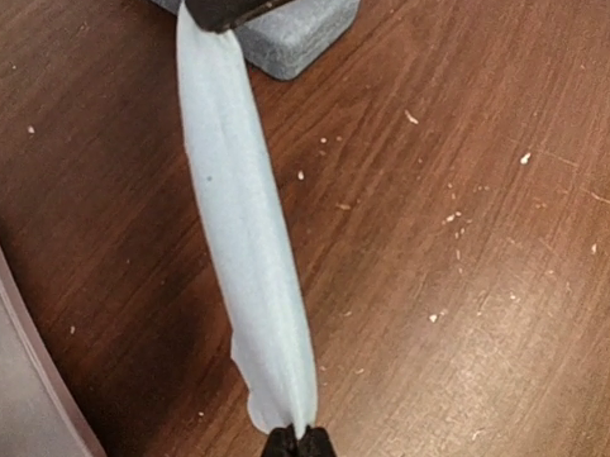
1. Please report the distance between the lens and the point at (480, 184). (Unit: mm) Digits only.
206
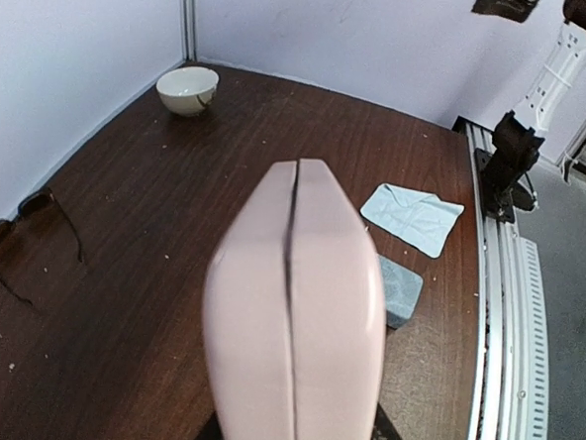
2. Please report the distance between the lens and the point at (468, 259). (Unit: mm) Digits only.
450
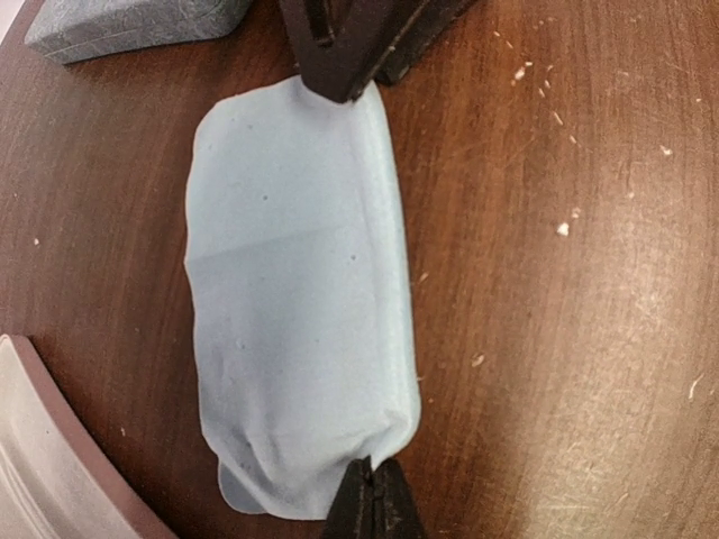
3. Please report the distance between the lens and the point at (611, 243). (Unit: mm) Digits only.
87
